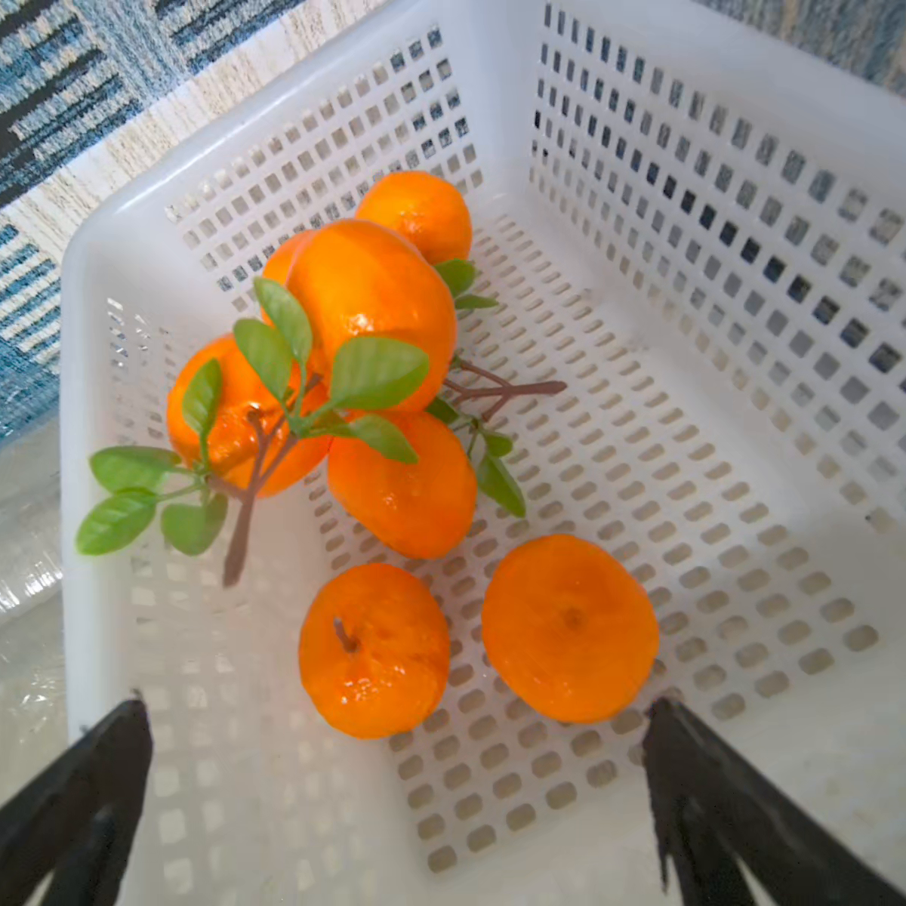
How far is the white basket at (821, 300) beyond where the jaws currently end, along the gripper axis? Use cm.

Something like 10.1 centimeters.

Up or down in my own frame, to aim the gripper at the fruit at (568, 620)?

It's down in the gripper's frame.

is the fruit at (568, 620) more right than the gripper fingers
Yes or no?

yes

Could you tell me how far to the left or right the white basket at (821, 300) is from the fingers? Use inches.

Roughly 5.2 inches right.

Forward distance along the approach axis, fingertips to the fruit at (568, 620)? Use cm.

Approx. 5.8 centimeters.

